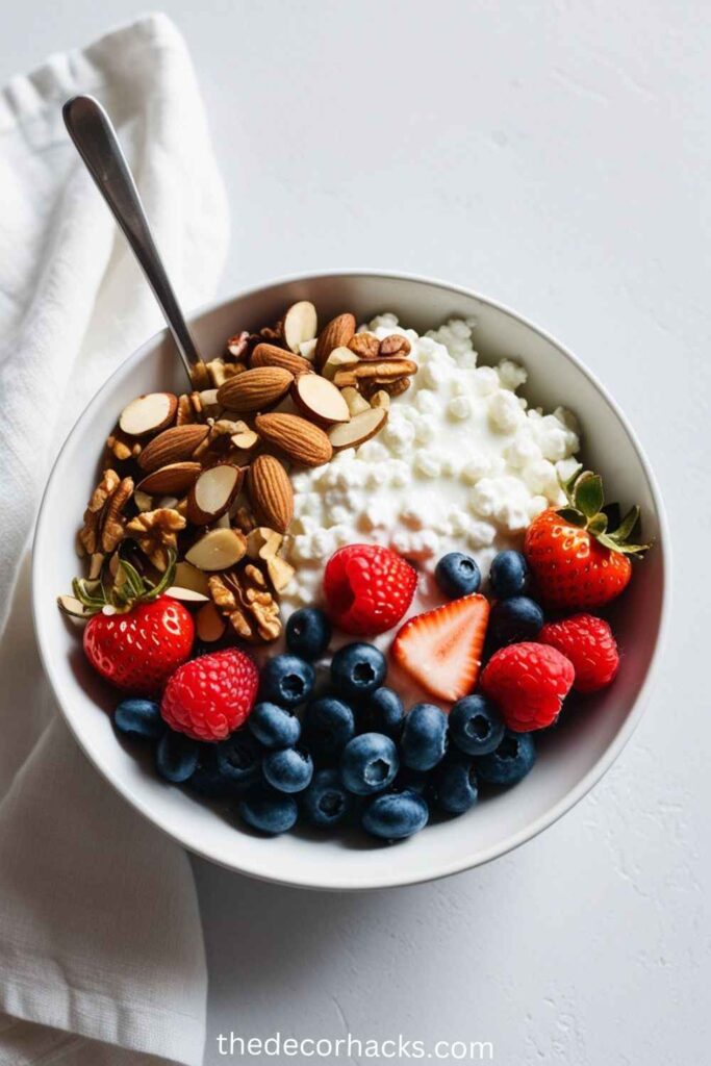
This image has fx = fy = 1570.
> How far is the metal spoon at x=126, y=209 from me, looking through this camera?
415 millimetres.
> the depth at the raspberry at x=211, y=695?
386 millimetres.
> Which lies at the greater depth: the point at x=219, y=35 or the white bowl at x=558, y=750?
The point at x=219, y=35.
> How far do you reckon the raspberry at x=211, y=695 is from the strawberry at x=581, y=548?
102 millimetres.
